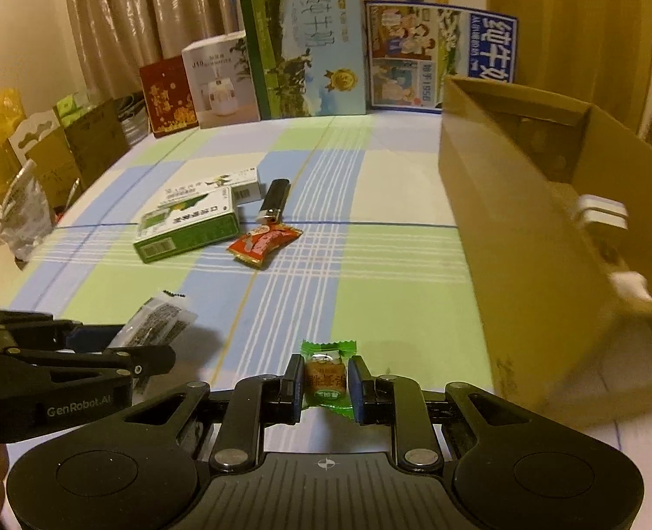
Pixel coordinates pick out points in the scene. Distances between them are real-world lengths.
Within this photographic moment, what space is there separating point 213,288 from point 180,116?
50.2 cm

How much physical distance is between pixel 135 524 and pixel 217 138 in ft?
2.002

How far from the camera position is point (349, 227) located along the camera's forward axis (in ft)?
1.058

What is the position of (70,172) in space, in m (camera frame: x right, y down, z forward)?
(-0.943, -0.362, 0.901)

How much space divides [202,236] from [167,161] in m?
0.289

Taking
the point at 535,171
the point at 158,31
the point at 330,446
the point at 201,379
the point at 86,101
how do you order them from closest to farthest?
the point at 535,171, the point at 330,446, the point at 201,379, the point at 86,101, the point at 158,31

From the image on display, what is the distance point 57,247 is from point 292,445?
45.4 centimetres

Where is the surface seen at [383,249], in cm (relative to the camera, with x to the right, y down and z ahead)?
(5.2, -1.4, 29.5)

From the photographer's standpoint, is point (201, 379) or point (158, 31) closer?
point (201, 379)

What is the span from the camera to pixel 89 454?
1.74 inches

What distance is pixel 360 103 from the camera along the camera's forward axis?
0.546 meters

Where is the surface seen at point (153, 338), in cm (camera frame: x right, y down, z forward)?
(-11.2, 4.7, 18.8)

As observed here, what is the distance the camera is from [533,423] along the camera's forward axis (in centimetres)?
5.9

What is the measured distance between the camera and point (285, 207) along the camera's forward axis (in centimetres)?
35.9

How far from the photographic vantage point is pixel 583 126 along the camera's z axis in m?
0.296

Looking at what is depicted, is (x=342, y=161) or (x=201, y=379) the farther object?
(x=342, y=161)

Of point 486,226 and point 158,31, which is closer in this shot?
point 486,226

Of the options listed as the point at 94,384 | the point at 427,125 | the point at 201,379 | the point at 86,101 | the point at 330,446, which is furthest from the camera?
the point at 86,101

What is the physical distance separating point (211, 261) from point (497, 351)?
260 mm

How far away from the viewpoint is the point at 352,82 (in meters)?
0.517

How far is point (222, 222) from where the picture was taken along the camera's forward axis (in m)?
0.313

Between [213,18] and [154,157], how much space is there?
1112 millimetres

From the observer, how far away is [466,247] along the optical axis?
0.275m
